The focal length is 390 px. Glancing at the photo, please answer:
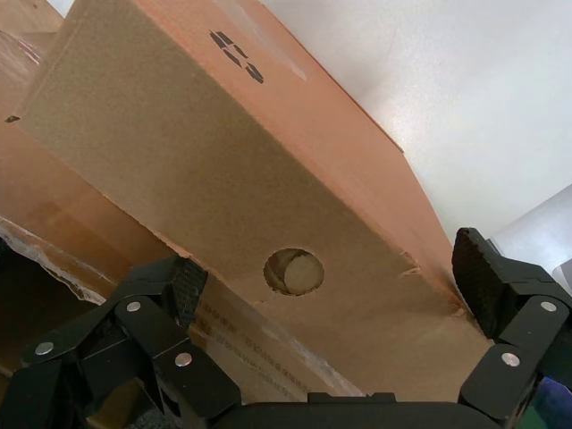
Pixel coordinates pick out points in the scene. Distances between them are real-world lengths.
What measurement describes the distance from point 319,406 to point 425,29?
0.312 meters

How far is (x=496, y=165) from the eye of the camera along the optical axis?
1.171 ft

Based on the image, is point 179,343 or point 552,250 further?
point 552,250

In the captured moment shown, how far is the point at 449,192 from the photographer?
14.70 inches

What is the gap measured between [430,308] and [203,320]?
15.6 centimetres

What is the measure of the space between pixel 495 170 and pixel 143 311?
1.157 feet

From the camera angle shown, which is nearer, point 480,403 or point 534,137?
point 480,403

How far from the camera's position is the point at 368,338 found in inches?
5.53

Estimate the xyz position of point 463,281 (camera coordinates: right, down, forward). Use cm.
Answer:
(6.6, 2.5, 14.2)

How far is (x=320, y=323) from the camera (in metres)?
0.139

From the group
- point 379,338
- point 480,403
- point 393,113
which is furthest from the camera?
point 393,113

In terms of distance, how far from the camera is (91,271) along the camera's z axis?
7.42 inches

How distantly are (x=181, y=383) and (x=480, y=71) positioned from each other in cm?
33.5

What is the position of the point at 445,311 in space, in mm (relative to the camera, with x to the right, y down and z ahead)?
(55, 33, 131)

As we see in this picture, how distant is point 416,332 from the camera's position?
136 millimetres

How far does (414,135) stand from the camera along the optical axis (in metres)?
0.347

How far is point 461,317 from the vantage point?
5.17 inches

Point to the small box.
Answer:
(214,161)
